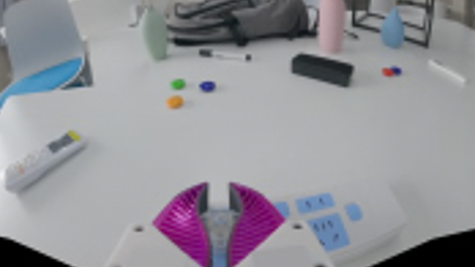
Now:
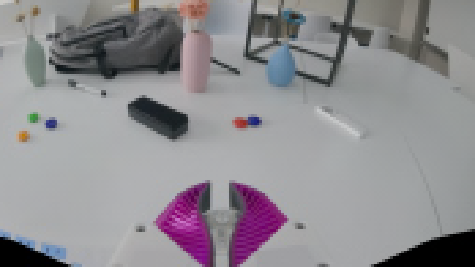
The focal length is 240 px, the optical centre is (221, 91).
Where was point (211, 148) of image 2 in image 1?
[378, 92]
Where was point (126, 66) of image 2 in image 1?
[258, 34]
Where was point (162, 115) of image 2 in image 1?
[332, 66]
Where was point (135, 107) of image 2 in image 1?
[300, 61]
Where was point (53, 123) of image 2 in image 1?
[209, 86]
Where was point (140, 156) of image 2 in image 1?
[326, 102]
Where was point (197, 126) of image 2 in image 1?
[358, 76]
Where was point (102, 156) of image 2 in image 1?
[289, 106]
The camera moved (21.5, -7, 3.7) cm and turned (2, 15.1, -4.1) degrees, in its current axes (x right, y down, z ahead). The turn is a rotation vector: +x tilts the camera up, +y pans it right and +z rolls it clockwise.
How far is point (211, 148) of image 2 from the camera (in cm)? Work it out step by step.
Match in image 1: (378, 92)
Lens distortion: too large to triangulate
Depth by eye ≈ 43.4 cm
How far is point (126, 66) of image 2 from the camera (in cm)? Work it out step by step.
Match in image 1: (258, 34)
Lens distortion: too large to triangulate
Depth by eye ≈ 67.6 cm
